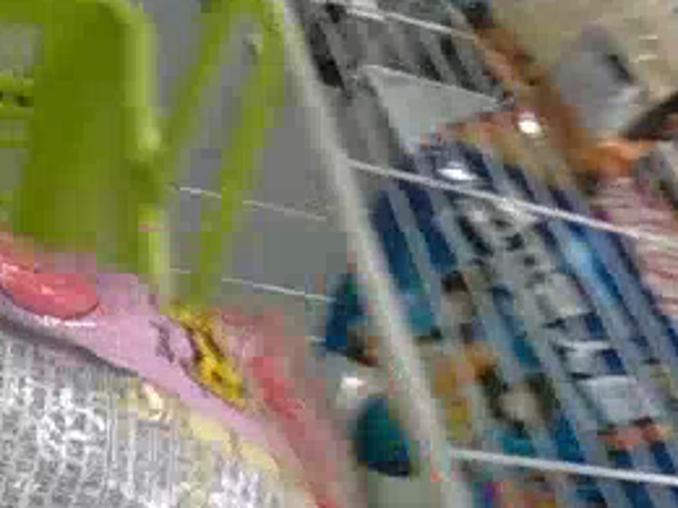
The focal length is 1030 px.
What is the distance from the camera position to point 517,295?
0.557 m

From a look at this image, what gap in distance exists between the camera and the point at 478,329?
568 mm

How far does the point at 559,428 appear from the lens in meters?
0.513

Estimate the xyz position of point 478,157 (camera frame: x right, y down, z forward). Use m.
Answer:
(0.081, -0.056, 0.608)

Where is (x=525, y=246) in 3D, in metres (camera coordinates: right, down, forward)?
(0.102, -0.004, 0.575)

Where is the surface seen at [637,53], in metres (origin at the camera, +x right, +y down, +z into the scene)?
(0.151, -0.103, 0.535)

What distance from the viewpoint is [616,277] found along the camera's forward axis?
55.0 centimetres

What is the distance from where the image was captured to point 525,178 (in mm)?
598

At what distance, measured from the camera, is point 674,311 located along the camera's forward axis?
0.543 m

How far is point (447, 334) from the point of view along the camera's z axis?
1.883 ft

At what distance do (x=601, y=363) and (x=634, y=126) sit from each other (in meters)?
0.122

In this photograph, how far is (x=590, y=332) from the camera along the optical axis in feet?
1.762

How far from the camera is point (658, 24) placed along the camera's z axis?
0.536 m

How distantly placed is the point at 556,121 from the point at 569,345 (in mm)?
123
